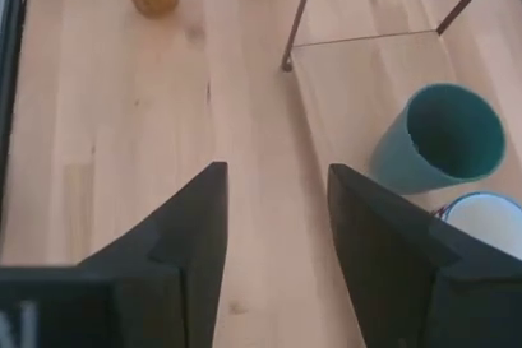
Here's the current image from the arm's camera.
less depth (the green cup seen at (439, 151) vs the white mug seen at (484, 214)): white mug
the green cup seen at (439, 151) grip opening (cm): 11.2
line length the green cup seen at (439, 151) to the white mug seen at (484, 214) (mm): 89
